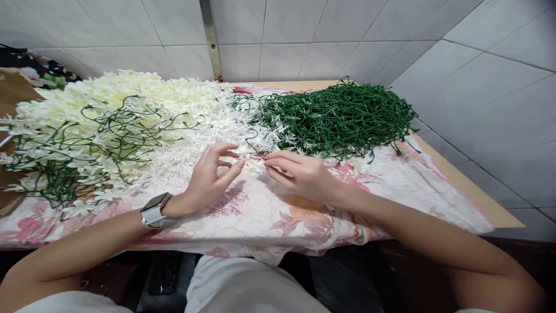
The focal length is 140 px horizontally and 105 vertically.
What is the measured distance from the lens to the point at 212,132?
0.252m

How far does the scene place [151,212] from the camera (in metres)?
0.144

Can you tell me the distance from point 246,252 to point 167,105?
1.745 feet

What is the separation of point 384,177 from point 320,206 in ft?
0.514

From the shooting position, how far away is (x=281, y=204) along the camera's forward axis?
245 millimetres

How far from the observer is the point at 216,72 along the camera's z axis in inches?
19.05

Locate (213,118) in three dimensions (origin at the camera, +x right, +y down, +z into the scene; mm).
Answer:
(-147, -117, 293)

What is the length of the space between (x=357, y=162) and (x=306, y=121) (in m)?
0.151

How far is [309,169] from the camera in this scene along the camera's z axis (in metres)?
0.180

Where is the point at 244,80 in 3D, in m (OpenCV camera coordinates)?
(-0.126, -0.375, 0.502)

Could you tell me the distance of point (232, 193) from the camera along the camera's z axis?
23.7cm

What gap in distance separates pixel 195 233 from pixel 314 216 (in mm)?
189

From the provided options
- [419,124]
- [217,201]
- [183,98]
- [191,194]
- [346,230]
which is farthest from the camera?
[419,124]

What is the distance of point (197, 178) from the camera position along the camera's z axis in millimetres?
167

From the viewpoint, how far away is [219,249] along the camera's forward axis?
350 millimetres

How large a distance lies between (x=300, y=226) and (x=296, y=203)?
44 mm

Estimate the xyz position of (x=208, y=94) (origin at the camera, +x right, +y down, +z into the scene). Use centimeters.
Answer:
(-17.6, -21.0, 31.9)

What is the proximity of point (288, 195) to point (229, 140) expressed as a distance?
0.180 meters

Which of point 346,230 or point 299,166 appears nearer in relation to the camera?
point 299,166

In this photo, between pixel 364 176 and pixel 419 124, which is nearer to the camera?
pixel 364 176

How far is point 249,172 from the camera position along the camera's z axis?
0.873 feet

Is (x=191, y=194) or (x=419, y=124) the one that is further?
(x=419, y=124)

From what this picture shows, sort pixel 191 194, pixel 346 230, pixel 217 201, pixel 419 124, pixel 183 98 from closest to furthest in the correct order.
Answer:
pixel 191 194 < pixel 217 201 < pixel 346 230 < pixel 183 98 < pixel 419 124
